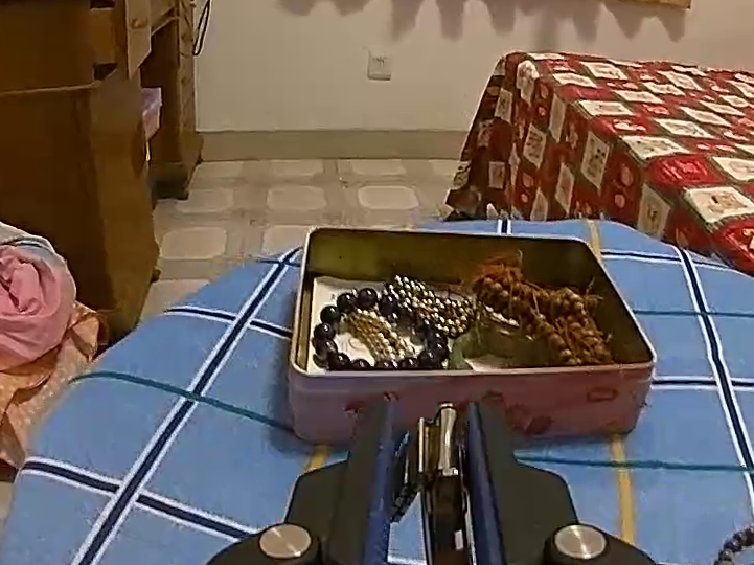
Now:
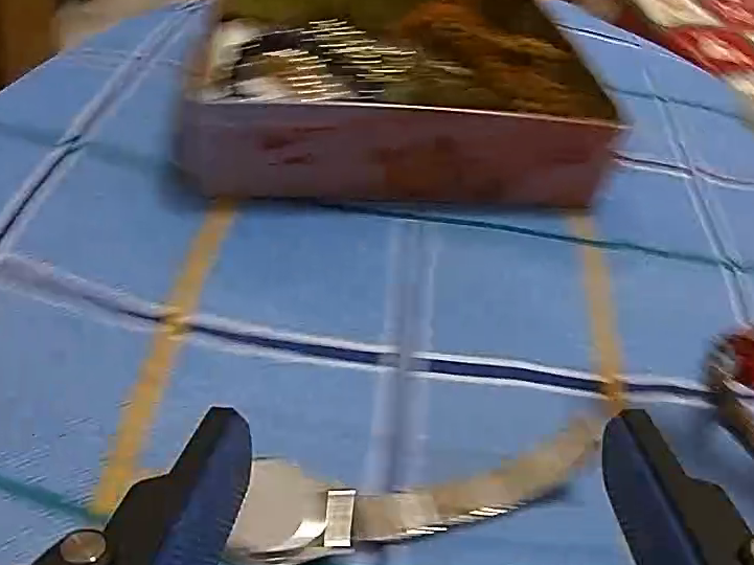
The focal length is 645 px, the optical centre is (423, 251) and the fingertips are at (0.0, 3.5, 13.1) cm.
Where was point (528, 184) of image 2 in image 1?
[570, 419]
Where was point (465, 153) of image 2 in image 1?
[513, 402]
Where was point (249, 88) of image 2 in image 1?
[337, 346]
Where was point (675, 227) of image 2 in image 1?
[702, 440]
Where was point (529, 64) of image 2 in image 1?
[570, 314]
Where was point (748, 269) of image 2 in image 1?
out of view
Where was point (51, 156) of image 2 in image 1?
[178, 404]
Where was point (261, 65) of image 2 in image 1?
[345, 325]
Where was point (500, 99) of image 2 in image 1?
[543, 348]
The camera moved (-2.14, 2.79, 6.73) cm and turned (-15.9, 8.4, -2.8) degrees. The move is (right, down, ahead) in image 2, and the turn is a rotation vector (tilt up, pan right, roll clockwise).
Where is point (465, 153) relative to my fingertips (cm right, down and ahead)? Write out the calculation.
Same point in image 1: (513, 402)
Lens distortion: too large to triangulate
Depth by eye ~ 27.1 cm
Right of the camera = (x - centre x) * depth / focal length = (465 - 423) * 27.1 / 645 = 1.8 cm
Down from the camera = (y - centre y) * depth / focal length = (153 - 251) * 27.1 / 645 = -4.1 cm
From the fingertips = (right, down, depth) - fingertips = (1.8, -4.1, 27.1) - (0.0, 3.5, 13.1) = (1.8, -7.6, 14.0) cm
Is that point where the fingertips would close? no
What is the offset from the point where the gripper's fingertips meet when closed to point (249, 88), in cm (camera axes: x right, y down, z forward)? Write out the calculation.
Same point in image 1: (337, 346)
Lens distortion: too large to triangulate
Depth by eye ~ 30.2 cm
Right of the camera ~ -8.6 cm
Down from the camera ~ -8.0 cm
From the fingertips = (right, down, depth) - fingertips = (-8.6, -8.0, 30.2) - (0.0, 3.5, 13.1) = (-8.6, -11.5, 17.1) cm
Is that point where the fingertips would close? no
